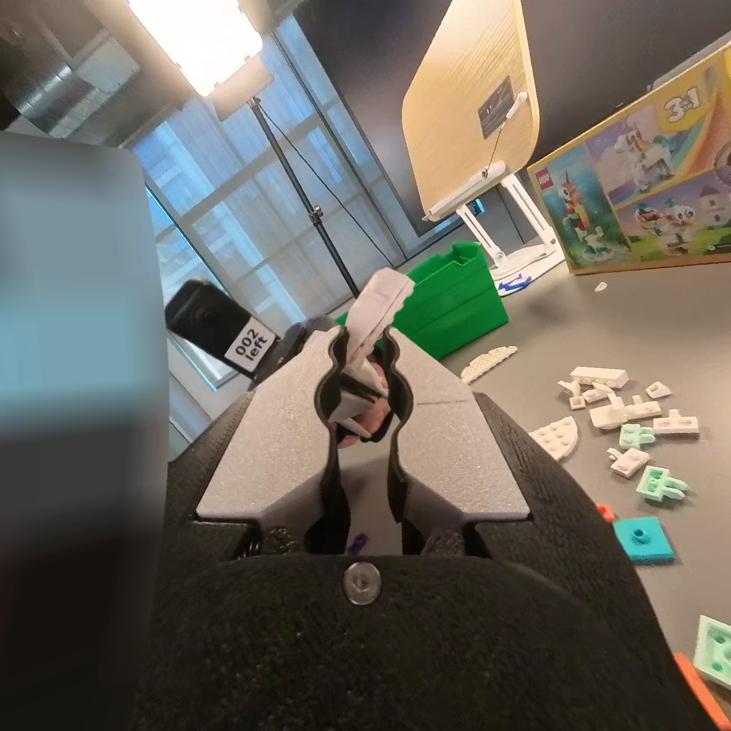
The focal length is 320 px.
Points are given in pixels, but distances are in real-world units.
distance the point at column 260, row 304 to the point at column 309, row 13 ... 214.0 cm
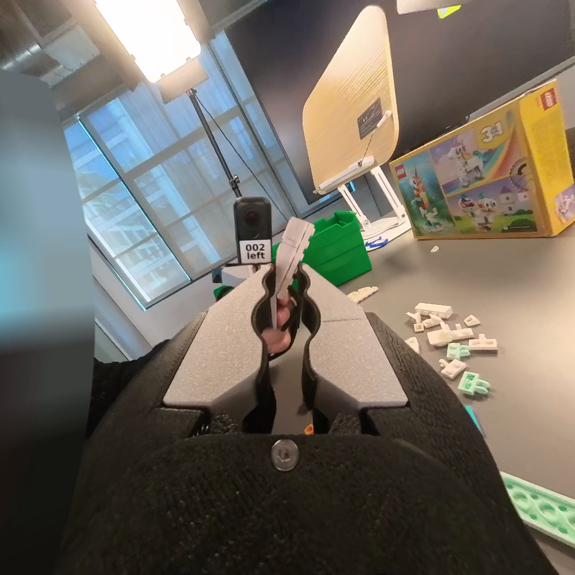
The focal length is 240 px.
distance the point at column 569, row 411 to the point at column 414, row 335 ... 11.0 cm
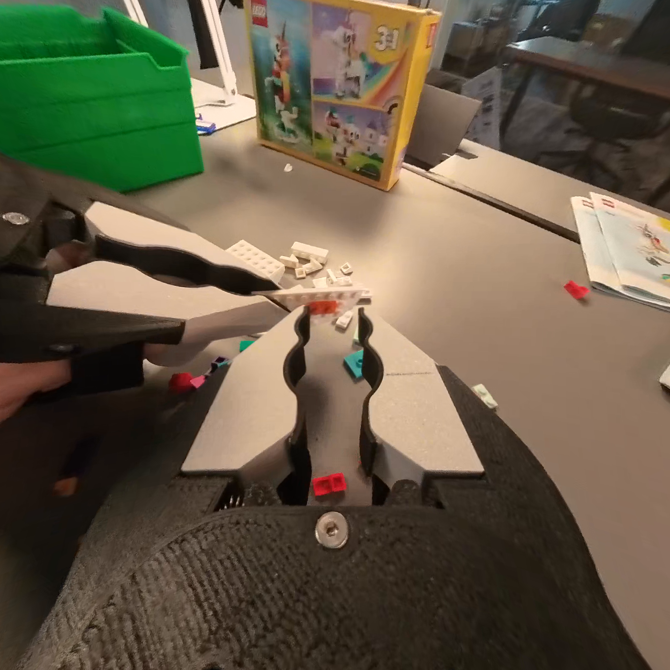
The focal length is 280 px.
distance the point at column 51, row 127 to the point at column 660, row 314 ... 53.5 cm
